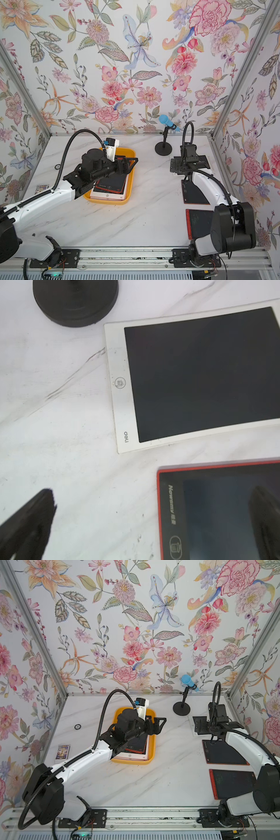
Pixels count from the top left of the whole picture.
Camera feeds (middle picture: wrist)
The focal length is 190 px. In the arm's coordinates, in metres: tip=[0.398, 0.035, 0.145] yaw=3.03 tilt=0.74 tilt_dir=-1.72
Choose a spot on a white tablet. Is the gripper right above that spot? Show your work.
White tablet: at (208, 374)
Going straight down, the gripper lands at: (145, 474)
Error right in the image ≈ 0.079 m
Error up in the image ≈ 0.113 m
Image right, in the arm's axes = (cos(yaw), sin(yaw)) = (cos(3.03), sin(3.03)) = (-0.994, 0.111)
Image up, in the arm's axes = (-sin(yaw), cos(yaw)) = (-0.111, -0.994)
Move = error right · image right + error up · image up = 0.079 · (-0.994, 0.111) + 0.113 · (-0.111, -0.994) = (-0.091, -0.104) m
New position = tip + move = (0.398, 0.035) + (-0.091, -0.104) = (0.307, -0.069) m
Distance to move = √((-0.091)² + (-0.104)²) = 0.138 m
Lined up (within 0.02 m)? 0.138 ≥ 0.02, so no
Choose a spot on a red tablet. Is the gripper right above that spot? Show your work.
Red tablet: at (262, 512)
Going straight down, the gripper lands at: (145, 474)
Error right in the image ≈ 0.049 m
Error up in the image ≈ -0.001 m
Image right, in the arm's axes = (cos(yaw), sin(yaw)) = (cos(3.03), sin(3.03)) = (-0.994, 0.111)
Image up, in the arm's axes = (-sin(yaw), cos(yaw)) = (-0.111, -0.994)
Move = error right · image right + error up · image up = 0.049 · (-0.994, 0.111) + (-0.001) · (-0.111, -0.994) = (-0.049, 0.006) m
New position = tip + move = (0.398, 0.035) + (-0.049, 0.006) = (0.349, 0.041) m
Distance to move = √((-0.049)² + 0.006²) = 0.049 m
Lined up (within 0.02 m)? 0.049 ≥ 0.02, so no
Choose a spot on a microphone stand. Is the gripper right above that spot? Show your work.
Microphone stand: at (75, 286)
Going straight down, the gripper lands at: (145, 474)
Error right in the image ≈ -0.096 m
Error up in the image ≈ 0.217 m
Image right, in the arm's axes = (cos(yaw), sin(yaw)) = (cos(3.03), sin(3.03)) = (-0.994, 0.111)
Image up, in the arm's axes = (-sin(yaw), cos(yaw)) = (-0.111, -0.994)
Move = error right · image right + error up · image up = -0.096 · (-0.994, 0.111) + 0.217 · (-0.111, -0.994) = (0.071, -0.226) m
New position = tip + move = (0.398, 0.035) + (0.071, -0.226) = (0.469, -0.191) m
Distance to move = √(0.071² + (-0.226)²) = 0.237 m
Lined up (within 0.02 m)? 0.237 ≥ 0.02, so no
